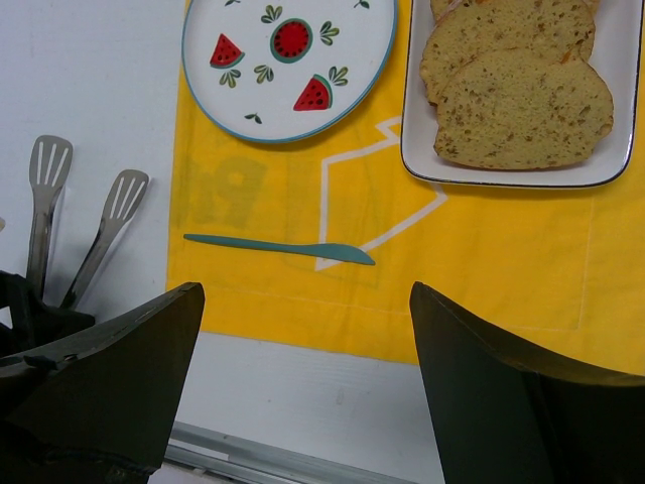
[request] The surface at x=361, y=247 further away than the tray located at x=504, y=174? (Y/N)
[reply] Y.
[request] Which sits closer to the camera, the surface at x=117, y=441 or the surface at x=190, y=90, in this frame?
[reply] The surface at x=117, y=441.
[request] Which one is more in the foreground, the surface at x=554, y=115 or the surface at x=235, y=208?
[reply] The surface at x=554, y=115.
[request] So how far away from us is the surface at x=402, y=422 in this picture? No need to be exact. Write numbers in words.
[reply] Thirteen inches.
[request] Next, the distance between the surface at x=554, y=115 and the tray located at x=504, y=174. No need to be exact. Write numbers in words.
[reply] Two inches.
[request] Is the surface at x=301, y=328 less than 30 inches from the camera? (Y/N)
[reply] Y.
